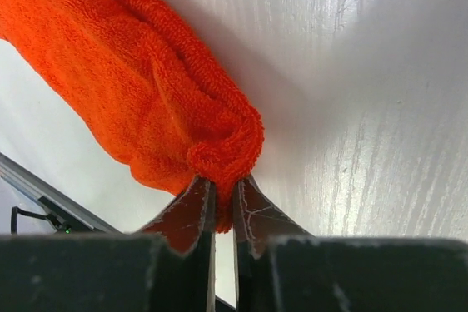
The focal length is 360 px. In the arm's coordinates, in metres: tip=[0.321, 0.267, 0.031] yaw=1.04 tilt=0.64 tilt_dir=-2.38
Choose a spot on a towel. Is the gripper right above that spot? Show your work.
Towel: pixel (57, 0)
Going straight down, the gripper lands at: (257, 135)
Gap right in the image ~ -0.090 m
Gap up in the image ~ 0.050 m
Image right, in the arm's axes = (cos(yaw), sin(yaw)) = (cos(1.04), sin(1.04)) = (0.506, 0.862)
Image up, in the arm's axes = (-sin(yaw), cos(yaw)) = (-0.862, 0.506)
Move = gap right * image right + gap up * image up = -0.090 * (0.506, 0.862) + 0.050 * (-0.862, 0.506) = (-0.089, -0.052) m
Goal = tip + move = (0.321, 0.267) + (-0.089, -0.052) = (0.232, 0.215) m
Length of the move = sqrt((-0.089)**2 + (-0.052)**2) = 0.103 m
Lined up (within 0.02 m)? 0.103 >= 0.02, so no
